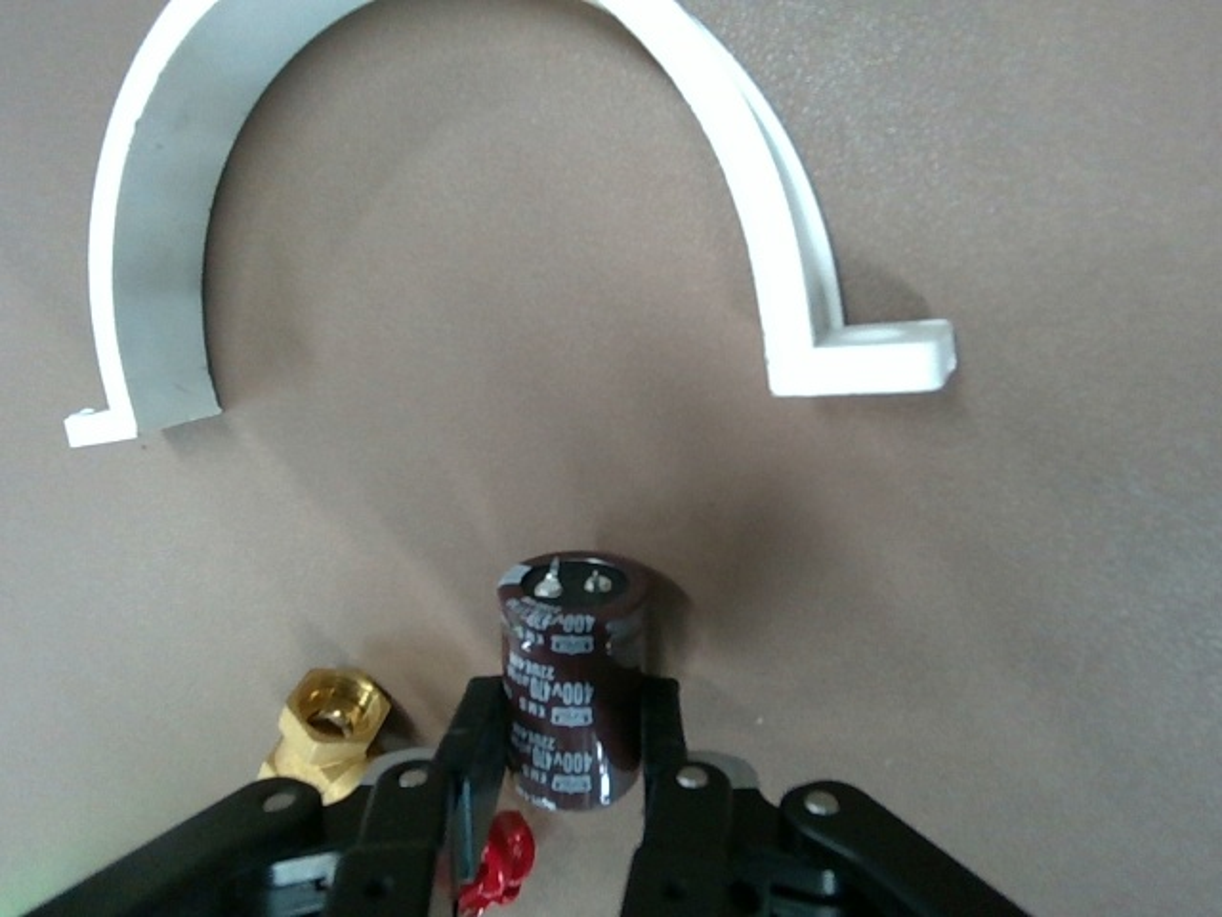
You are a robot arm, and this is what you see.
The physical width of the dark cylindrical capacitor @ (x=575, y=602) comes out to 2.6 cm.
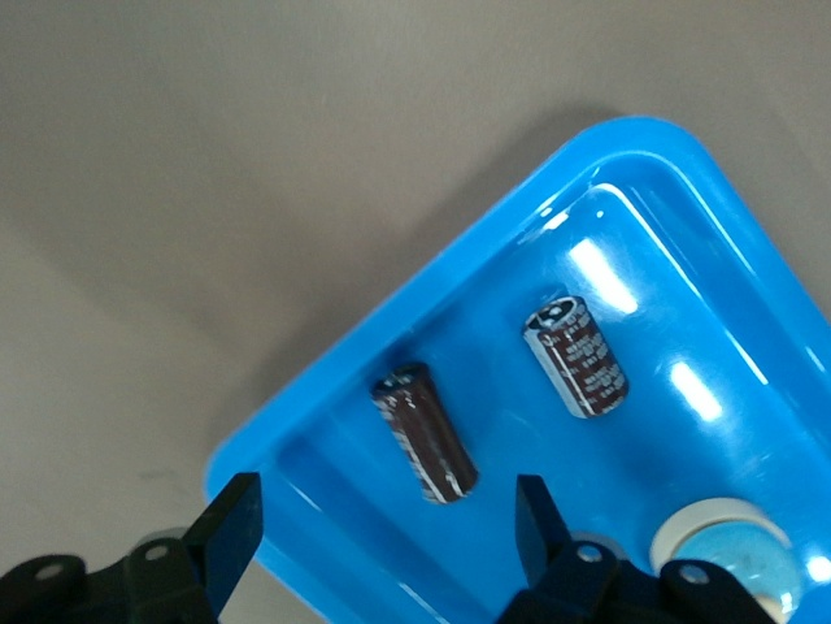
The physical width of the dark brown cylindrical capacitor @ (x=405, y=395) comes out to 2.4 cm.
